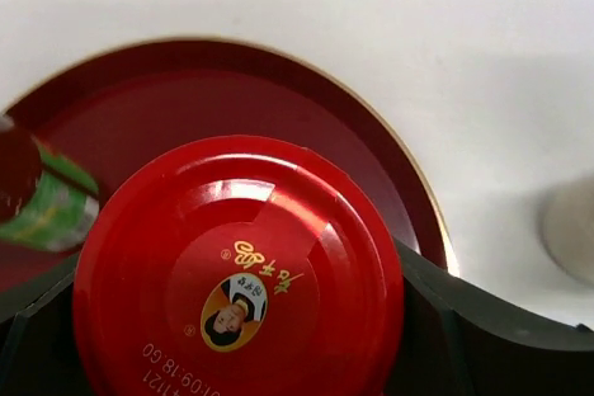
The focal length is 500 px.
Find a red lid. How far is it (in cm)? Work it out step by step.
Position in the image: (237, 309)
Edge pixels: (74, 305), (402, 305)
Size in the image = 402 - 74 = 328 px
Physical size ~ 6.0 cm
Distance from the camera = focal length * physical size / size in the image = 500 * 6.0 / 328 = 9.1 cm
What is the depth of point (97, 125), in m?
0.321
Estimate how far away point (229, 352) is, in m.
0.088
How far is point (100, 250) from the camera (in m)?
0.092
